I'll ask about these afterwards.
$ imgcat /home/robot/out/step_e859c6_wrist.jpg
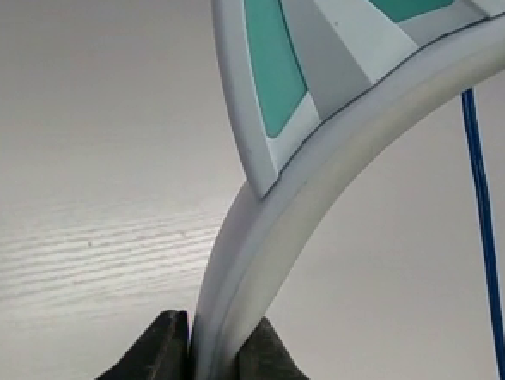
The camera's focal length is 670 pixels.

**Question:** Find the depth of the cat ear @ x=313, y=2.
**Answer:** Approximately 0.111 m

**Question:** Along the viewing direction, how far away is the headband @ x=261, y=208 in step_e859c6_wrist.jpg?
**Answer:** Approximately 0.116 m

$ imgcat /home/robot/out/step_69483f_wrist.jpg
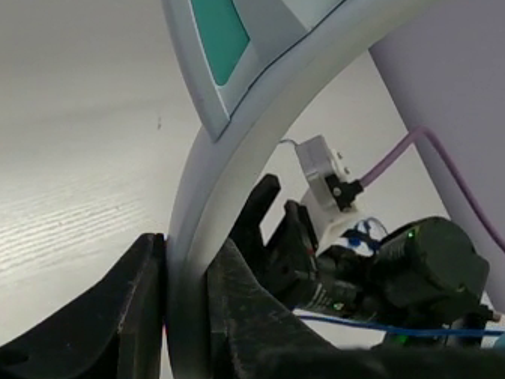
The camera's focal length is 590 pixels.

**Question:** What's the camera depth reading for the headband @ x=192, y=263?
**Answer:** Approximately 0.121 m

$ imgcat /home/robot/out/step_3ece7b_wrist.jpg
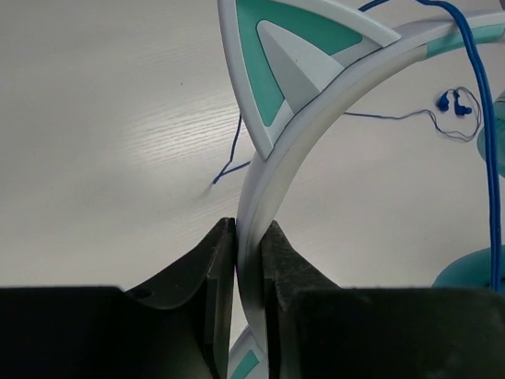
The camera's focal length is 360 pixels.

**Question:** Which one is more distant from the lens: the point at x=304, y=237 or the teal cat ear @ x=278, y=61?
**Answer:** The point at x=304, y=237

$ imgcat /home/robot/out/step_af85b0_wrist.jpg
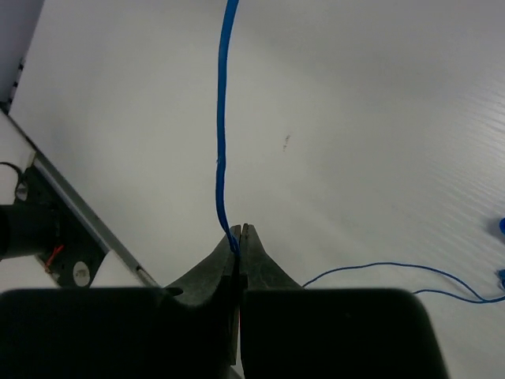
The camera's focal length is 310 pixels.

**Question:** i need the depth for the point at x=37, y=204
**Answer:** Approximately 0.377 m

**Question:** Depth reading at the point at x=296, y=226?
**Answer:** Approximately 0.238 m

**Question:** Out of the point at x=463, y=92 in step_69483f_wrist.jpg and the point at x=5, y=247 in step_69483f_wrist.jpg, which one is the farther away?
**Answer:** The point at x=463, y=92 in step_69483f_wrist.jpg

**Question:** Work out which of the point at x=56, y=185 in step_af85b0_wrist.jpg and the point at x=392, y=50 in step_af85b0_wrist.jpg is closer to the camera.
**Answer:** The point at x=392, y=50 in step_af85b0_wrist.jpg

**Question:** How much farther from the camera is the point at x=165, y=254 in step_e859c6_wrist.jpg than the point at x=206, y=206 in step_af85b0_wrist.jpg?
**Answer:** 0.192 m

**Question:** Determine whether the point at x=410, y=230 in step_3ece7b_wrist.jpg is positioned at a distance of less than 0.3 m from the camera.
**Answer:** No

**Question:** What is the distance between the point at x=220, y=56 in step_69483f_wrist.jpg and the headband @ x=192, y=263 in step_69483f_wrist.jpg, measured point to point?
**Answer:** Approximately 0.042 m

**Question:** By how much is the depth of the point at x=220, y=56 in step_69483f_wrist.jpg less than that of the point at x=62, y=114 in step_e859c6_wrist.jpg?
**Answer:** 0.367 m

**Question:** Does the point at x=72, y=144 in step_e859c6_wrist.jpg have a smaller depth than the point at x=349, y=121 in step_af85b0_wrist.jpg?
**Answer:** No

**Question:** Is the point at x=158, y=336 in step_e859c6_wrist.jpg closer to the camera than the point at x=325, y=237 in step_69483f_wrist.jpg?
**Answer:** Yes

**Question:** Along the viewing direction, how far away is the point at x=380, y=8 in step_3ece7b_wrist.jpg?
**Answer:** Approximately 0.555 m

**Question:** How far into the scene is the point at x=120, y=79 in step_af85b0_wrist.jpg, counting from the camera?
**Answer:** Approximately 0.344 m

